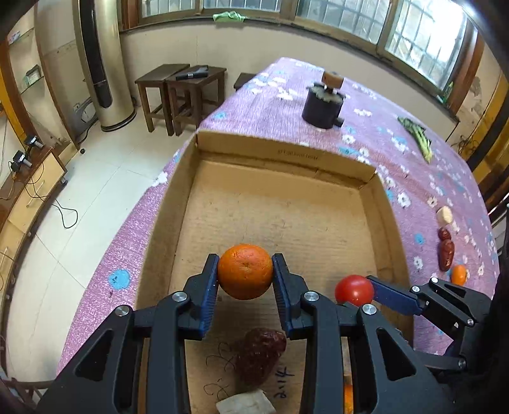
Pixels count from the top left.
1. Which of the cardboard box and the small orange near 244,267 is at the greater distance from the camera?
Probably the cardboard box.
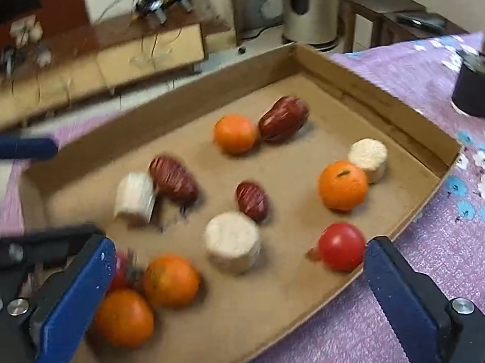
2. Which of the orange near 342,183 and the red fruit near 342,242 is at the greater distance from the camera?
Probably the orange.
